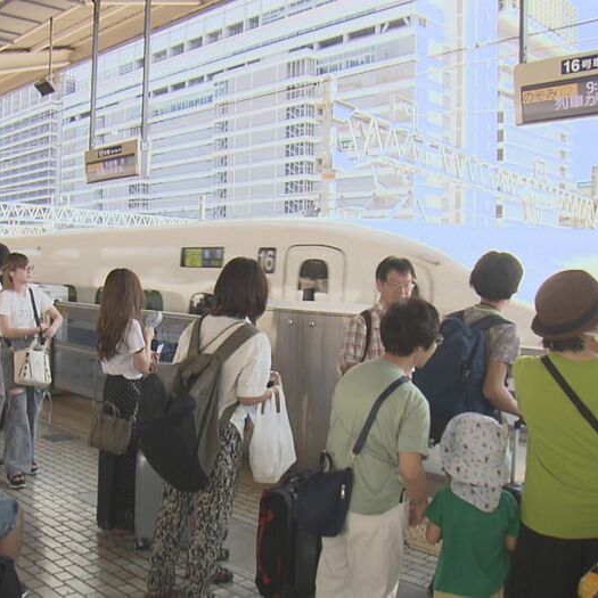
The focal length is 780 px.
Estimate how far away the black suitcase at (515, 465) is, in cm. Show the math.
Opposite edges: (518, 418), (515, 499)
Actual size ~ 34.4 cm
Size in pixels = sqrt((518 - 515)**2 + (499 - 418)**2) = 81 px
Distance from the camera = focal length * actual size / size in pixels = 780 * 34.4 / 81 = 331.3 cm
